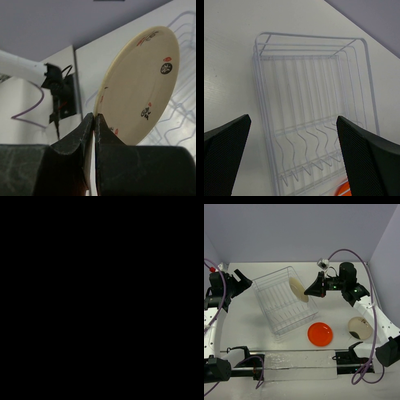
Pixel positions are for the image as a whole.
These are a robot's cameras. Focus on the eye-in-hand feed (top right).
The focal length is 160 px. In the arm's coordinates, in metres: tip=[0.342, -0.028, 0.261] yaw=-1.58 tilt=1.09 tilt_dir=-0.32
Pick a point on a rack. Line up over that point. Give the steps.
Rack: pixel (311, 102)
Where the gripper would land: (242, 117)
Gap right in the picture ≈ 0.187 m
Gap up in the picture ≈ 0.045 m
Picture right, in the arm's axes = (cos(yaw), sin(yaw)) = (cos(-1.58), sin(-1.58)) = (-0.009, -1.000)
Picture up, in the arm's axes = (-sin(yaw), cos(yaw)) = (1.000, -0.009)
Move = gap right · picture right + gap up · picture up = 0.187 · (-0.009, -1.000) + 0.045 · (1.000, -0.009) = (0.043, -0.187) m
Goal = tip + move = (0.342, -0.028) + (0.043, -0.187) = (0.385, -0.215) m
Length of the move = √(0.043² + (-0.187)²) = 0.192 m
Lined up to begin with (within 0.02 m)? 0.192 ≥ 0.02, so no
